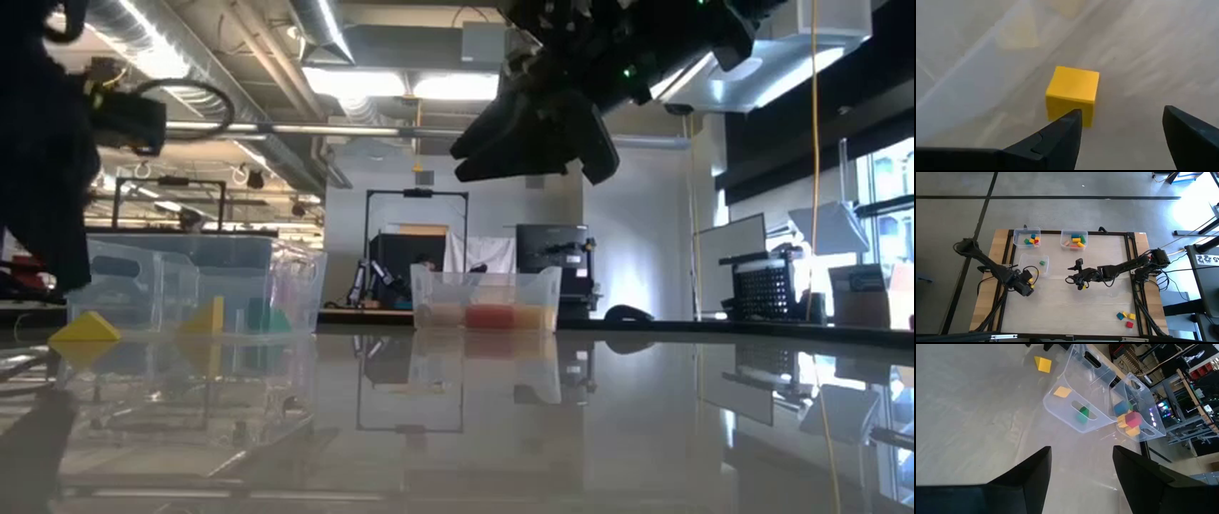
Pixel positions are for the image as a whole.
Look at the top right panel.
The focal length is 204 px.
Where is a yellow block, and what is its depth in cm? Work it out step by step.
Position in the image: (1073, 93)
Opposite edges: (1045, 92), (1095, 99)
Apparent span = √((1095 − 1045)² + (99 − 92)²) = 50 px
Actual span ≈ 2.9 cm
Depth = focal length × actual span / apparent span = 204 × 2.9 / 50 = 11.8 cm
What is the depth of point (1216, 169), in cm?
6.3
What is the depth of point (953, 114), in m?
0.144
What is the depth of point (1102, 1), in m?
0.146
